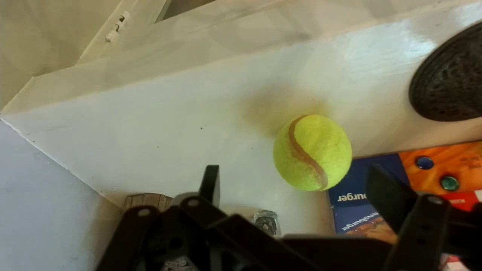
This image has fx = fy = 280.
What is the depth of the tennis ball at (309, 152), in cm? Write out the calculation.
Real size ≈ 6.0 cm
Endpoints: (272, 152), (352, 152)
Size in pixels = 352 - 272 = 80 px
Distance = focal length * real size / size in pixels = 280 * 6.0 / 80 = 21.0 cm
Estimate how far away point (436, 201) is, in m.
0.114
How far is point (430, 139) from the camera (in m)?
0.256
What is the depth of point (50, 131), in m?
0.262
